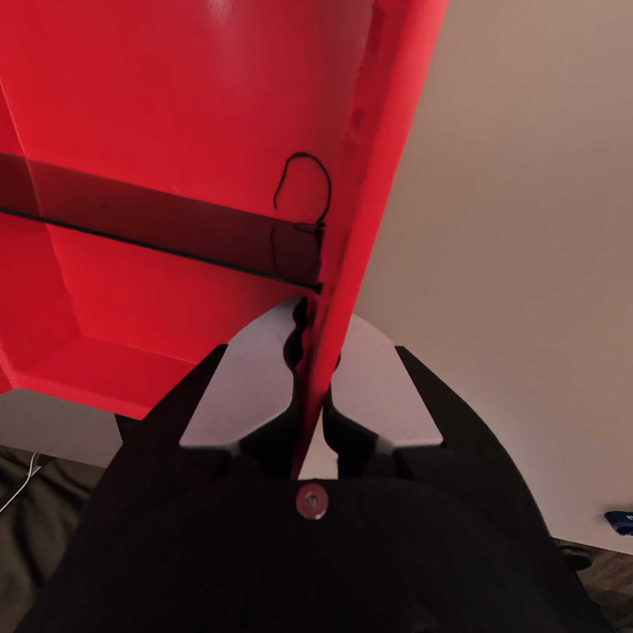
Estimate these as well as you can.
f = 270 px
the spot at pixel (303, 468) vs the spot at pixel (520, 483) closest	the spot at pixel (520, 483)
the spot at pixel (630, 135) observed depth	0.117 m
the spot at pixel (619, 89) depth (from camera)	0.110 m
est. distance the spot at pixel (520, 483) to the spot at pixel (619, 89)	0.163 m
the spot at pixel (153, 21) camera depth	0.119 m
